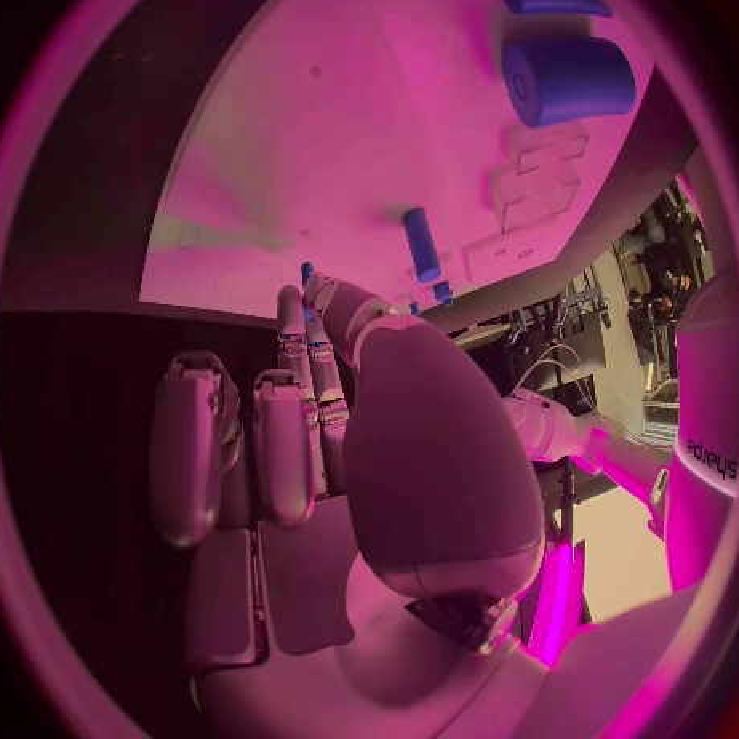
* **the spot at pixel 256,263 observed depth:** 6in.
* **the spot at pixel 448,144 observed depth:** 4in.
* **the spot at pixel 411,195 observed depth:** 5in.
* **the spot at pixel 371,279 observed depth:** 9in.
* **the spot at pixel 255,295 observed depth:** 8in.
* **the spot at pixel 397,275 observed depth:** 9in.
